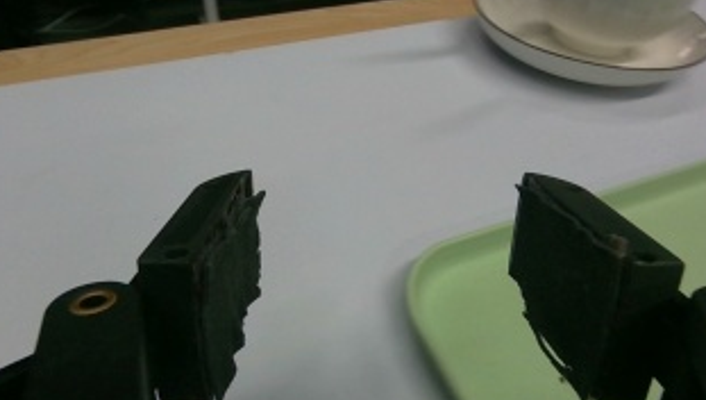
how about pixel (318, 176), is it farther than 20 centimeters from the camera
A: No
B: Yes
B: Yes
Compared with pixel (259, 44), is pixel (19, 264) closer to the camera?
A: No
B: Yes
B: Yes
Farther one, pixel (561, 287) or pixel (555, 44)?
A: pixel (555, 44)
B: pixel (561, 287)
A: pixel (555, 44)
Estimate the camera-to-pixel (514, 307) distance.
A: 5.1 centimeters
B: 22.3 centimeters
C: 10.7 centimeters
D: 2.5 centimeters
B: 22.3 centimeters
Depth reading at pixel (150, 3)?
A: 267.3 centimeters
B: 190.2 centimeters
B: 190.2 centimeters
